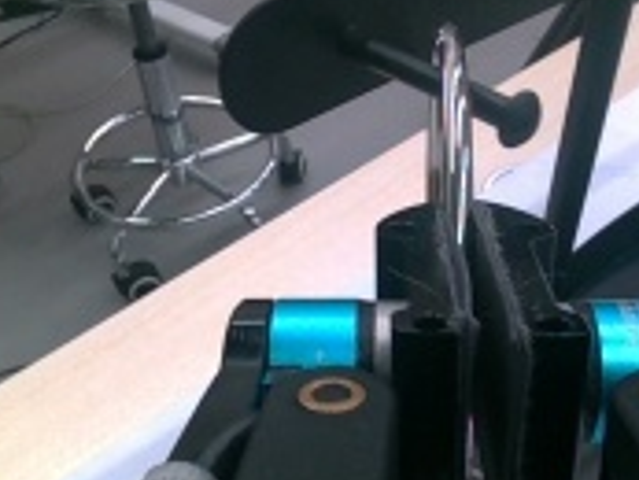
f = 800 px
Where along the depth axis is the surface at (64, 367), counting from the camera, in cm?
34.9 cm.
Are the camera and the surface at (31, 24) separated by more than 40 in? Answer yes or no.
Yes.
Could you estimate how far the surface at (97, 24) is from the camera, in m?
1.861 m.
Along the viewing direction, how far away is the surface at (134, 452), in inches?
11.6 in.
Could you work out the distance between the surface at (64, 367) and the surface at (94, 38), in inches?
62.8 in.
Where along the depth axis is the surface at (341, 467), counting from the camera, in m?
0.065 m.
